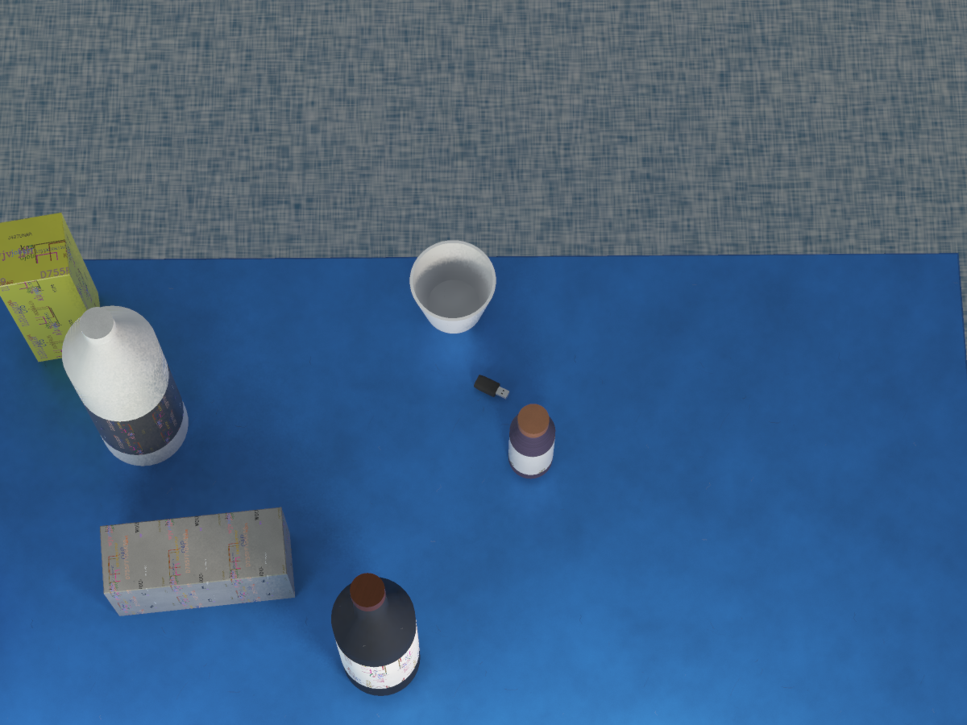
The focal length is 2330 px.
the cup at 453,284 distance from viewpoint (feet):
7.9
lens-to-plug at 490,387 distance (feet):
7.7
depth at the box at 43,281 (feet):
7.1
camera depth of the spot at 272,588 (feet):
7.4
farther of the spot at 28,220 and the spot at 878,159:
spot at 878,159
